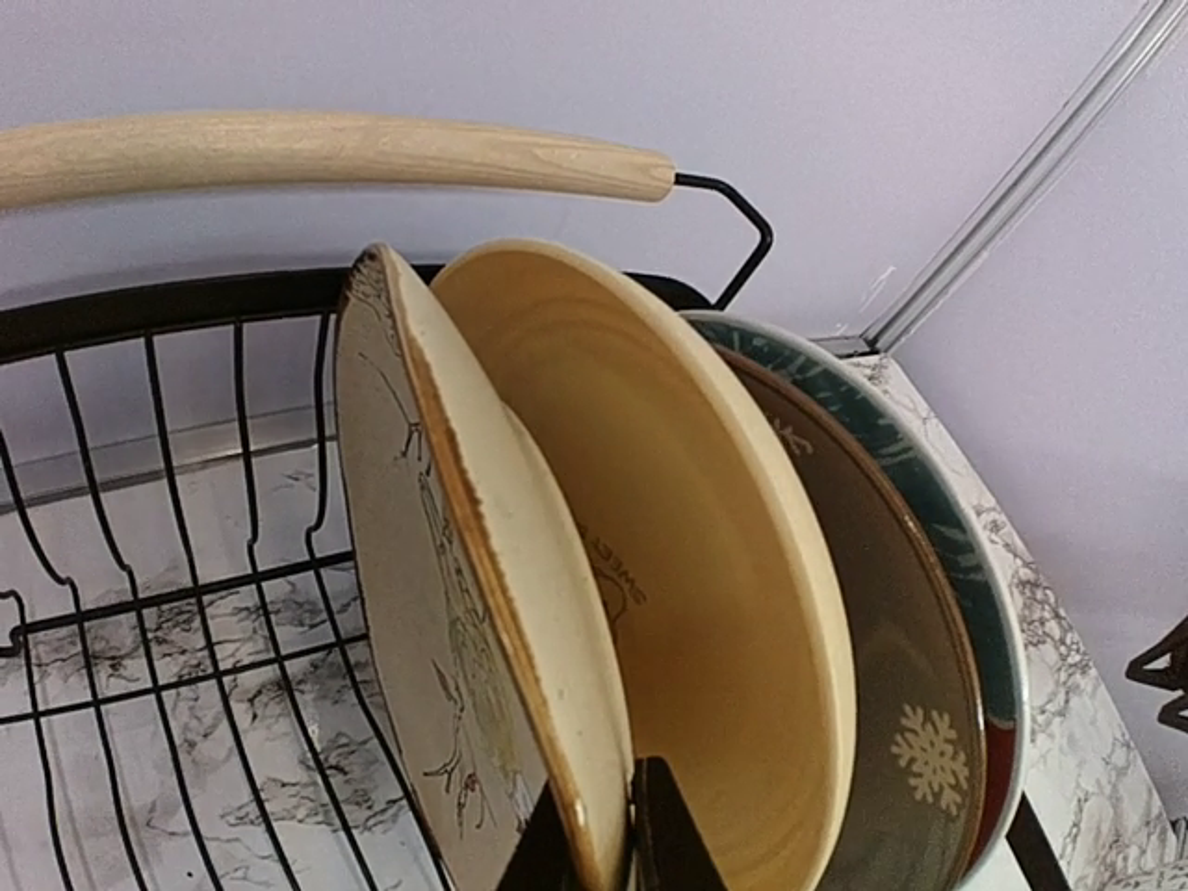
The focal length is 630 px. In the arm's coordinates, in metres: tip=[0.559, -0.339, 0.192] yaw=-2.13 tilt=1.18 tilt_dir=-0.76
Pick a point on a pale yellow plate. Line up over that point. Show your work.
Pale yellow plate: at (715, 557)
Going straight down, the gripper lands at: (429, 851)
Offset right in the picture ≈ 0.010 m
Offset up in the picture ≈ 0.036 m
Picture right, in the arm's axes = (cos(yaw), sin(yaw)) = (cos(-2.13), sin(-2.13)) = (-0.531, -0.848)
Picture up, in the arm's axes = (-sin(yaw), cos(yaw)) = (0.848, -0.531)
Move = offset right × picture right + offset up × picture up = 0.010 × (-0.531, -0.848) + 0.036 × (0.848, -0.531) = (0.025, -0.028) m
New position = tip + move = (0.559, -0.339) + (0.025, -0.028) = (0.584, -0.367) m
Length of the move = √(0.025² + (-0.028)²) = 0.038 m
Lined up before moving (within 0.02 m)? 0.038 ≥ 0.02, so no
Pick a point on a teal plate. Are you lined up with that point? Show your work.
Teal plate: at (964, 557)
Going straight down, the gripper lands at: (429, 851)
Offset right in the picture ≈ 0.058 m
Offset up in the picture ≈ 0.035 m
Picture right, in the arm's axes = (cos(yaw), sin(yaw)) = (cos(-2.13), sin(-2.13)) = (-0.531, -0.848)
Picture up, in the arm's axes = (-sin(yaw), cos(yaw)) = (0.848, -0.531)
Move = offset right × picture right + offset up × picture up = 0.058 × (-0.531, -0.848) + 0.035 × (0.848, -0.531) = (-0.001, -0.068) m
New position = tip + move = (0.559, -0.339) + (-0.001, -0.068) = (0.558, -0.407) m
Length of the move = √((-0.001)² + (-0.068)²) = 0.068 m
Lined up (within 0.02 m)? 0.068 ≥ 0.02, so no
